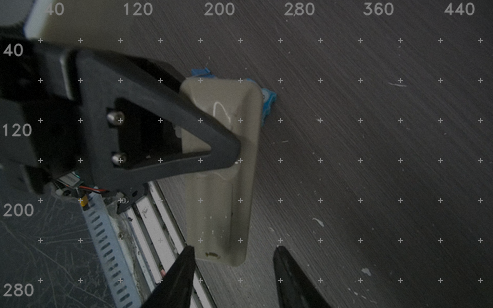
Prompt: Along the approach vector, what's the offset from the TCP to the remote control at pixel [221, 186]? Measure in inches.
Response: Approx. 1.0 inches.

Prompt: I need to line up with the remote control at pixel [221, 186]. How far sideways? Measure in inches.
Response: Left 0.3 inches.

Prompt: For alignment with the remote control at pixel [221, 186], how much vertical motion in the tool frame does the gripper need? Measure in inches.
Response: Up 0.9 inches.

